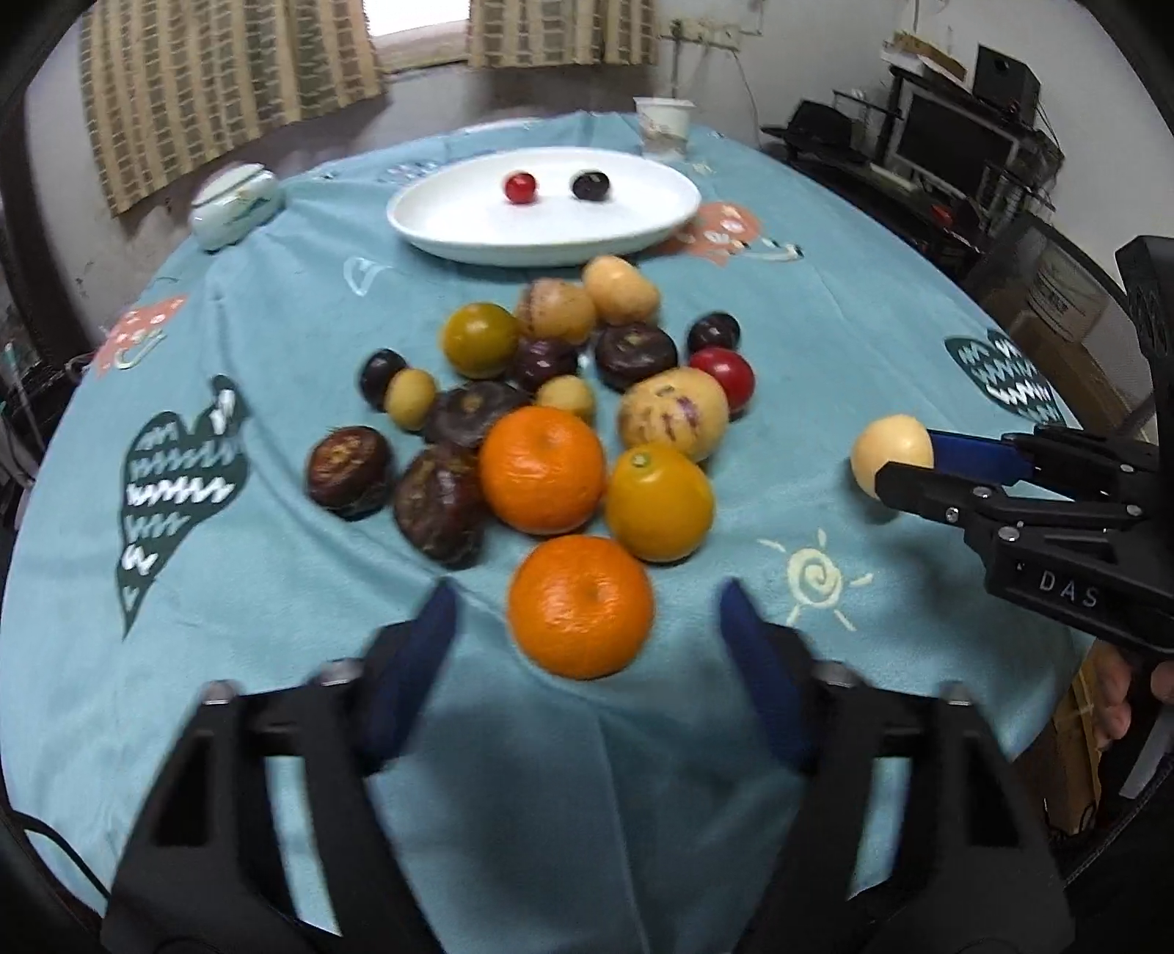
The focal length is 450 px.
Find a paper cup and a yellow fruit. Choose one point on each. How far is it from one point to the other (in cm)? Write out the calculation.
Paper cup: at (662, 117), depth ≈ 40.5 cm
Yellow fruit: at (658, 508), depth ≈ 13.9 cm
Gap in the image plane ≈ 42.3 cm
Depth gap = 40.5 - 13.9 = 26.6 cm
Distance = √(gap in the image plane² + depth gap²) = √(42.3² + 26.6²) = 50.0 cm
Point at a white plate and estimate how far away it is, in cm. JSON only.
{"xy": [454, 213], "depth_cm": 33.8}
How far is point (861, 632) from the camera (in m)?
0.138
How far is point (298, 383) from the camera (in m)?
0.221
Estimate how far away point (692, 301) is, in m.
0.257
